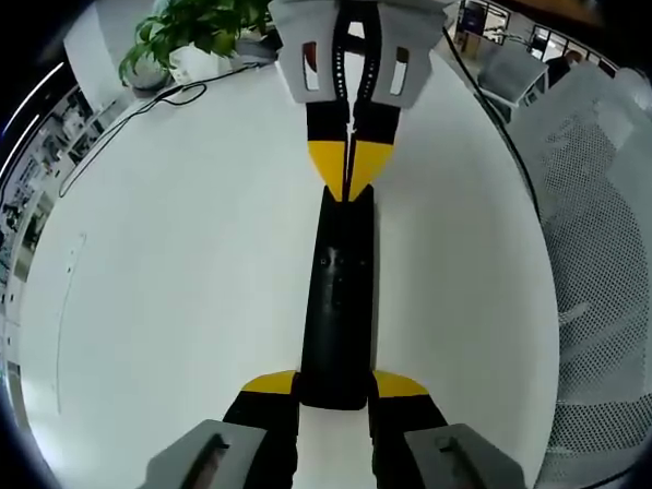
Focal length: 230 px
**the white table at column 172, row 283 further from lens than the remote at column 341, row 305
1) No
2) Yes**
2)

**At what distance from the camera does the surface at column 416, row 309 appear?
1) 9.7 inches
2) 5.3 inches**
2)

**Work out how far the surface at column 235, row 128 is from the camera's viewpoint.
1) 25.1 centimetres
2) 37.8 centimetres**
1)

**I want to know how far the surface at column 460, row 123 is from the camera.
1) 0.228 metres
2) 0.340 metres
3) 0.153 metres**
1)

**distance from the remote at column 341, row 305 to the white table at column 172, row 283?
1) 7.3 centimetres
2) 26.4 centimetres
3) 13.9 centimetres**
3)

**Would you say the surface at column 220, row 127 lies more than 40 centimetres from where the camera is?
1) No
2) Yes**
1)

